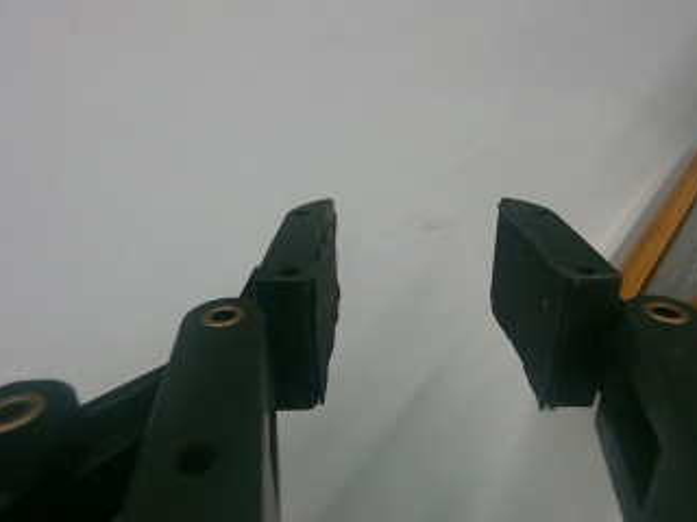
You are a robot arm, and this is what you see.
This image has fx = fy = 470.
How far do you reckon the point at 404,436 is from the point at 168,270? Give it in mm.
Roughly 101 mm.
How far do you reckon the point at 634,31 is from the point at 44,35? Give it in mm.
Roughly 399 mm.
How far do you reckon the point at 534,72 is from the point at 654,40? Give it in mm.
Roughly 129 mm.
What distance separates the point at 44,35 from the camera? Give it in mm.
That's 280 mm.
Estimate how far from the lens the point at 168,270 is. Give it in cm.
Depth: 17.5 cm.
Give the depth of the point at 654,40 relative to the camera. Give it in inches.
Approximately 13.2 in.
